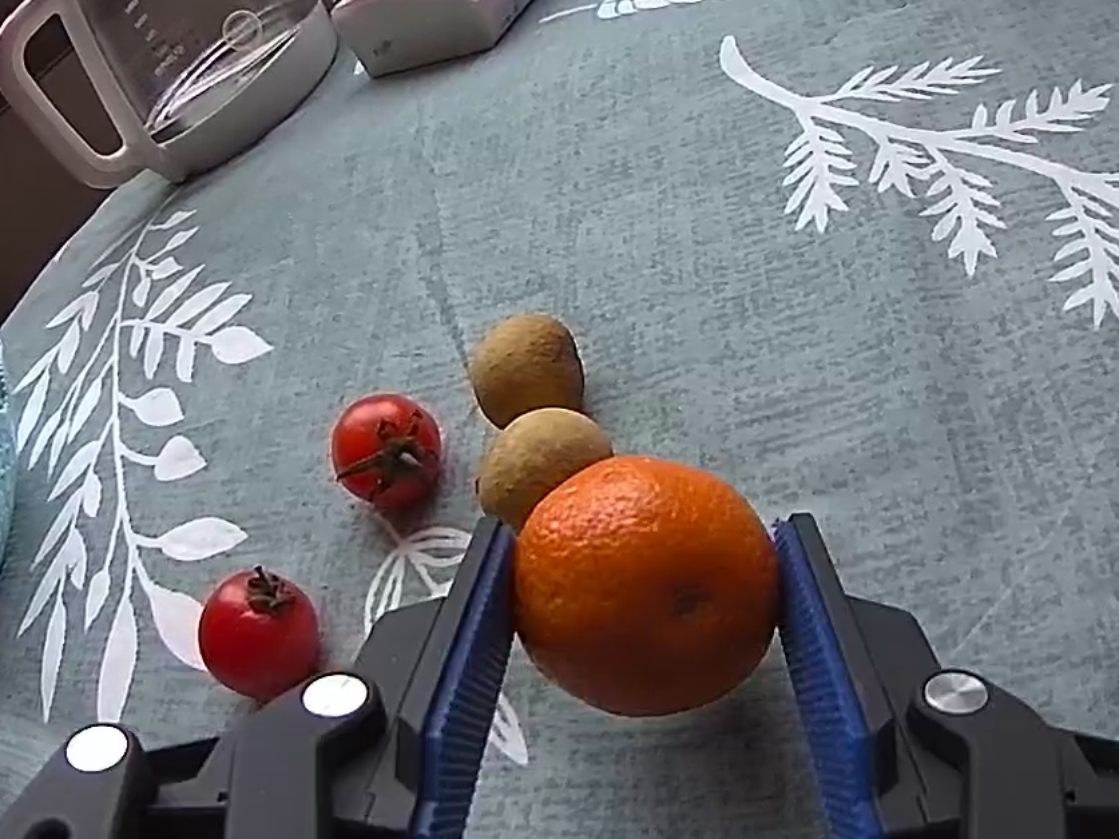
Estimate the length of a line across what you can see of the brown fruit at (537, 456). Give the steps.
Physical size ≈ 2.7 cm
Edges: (480, 502), (587, 417)
Size in pixels = √((587 - 480)² + (502 - 417)²) = 137 px
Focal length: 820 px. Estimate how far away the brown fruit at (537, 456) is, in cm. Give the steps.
Depth = focal length × physical size / size in pixels = 820 × 2.7 / 137 = 16.2 cm
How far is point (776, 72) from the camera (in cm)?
25.3
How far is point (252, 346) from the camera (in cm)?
27.2
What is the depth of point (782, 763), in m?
0.119
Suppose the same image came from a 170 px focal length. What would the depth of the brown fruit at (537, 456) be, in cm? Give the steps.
Depth = focal length × physical size / size in pixels = 170 × 2.7 / 137 = 3.4 cm
